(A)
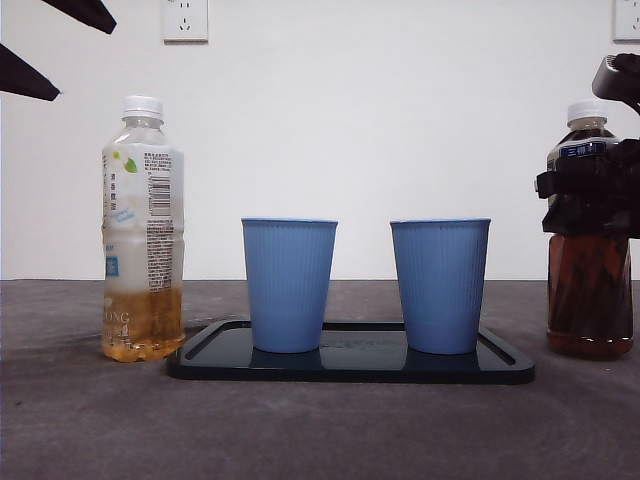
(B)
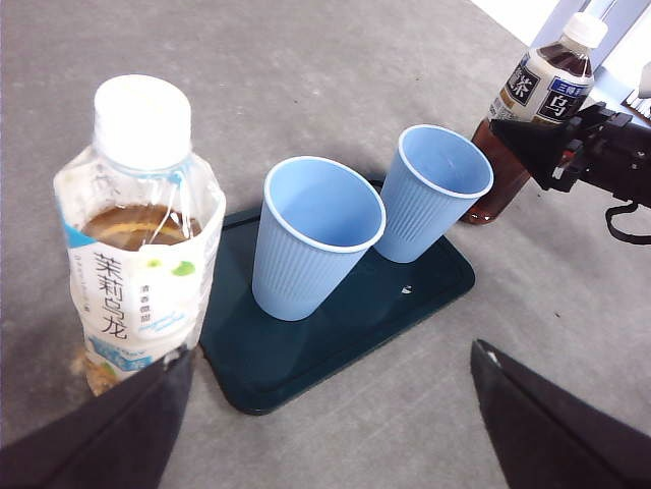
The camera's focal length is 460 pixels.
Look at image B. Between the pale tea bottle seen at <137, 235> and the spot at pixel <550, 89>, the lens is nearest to the pale tea bottle seen at <137, 235>.
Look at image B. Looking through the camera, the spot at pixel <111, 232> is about 16.7 cm away.
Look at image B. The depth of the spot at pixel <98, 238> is 16.6 cm.
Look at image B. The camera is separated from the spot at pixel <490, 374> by 10.6 cm.
